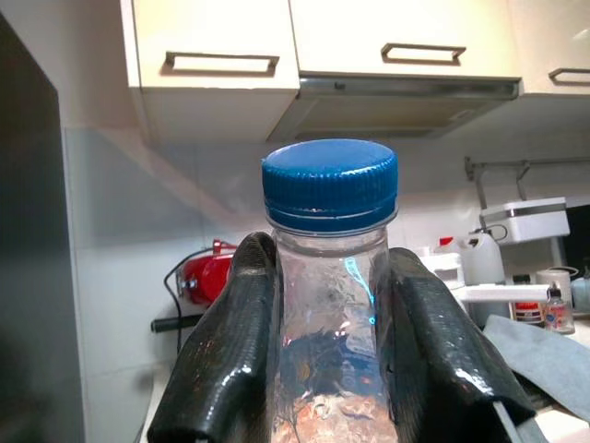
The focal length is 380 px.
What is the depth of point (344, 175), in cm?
7.0
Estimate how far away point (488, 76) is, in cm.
84.6
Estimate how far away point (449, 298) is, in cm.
7.3
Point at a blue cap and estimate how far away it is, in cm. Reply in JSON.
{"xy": [329, 184], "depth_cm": 7.0}
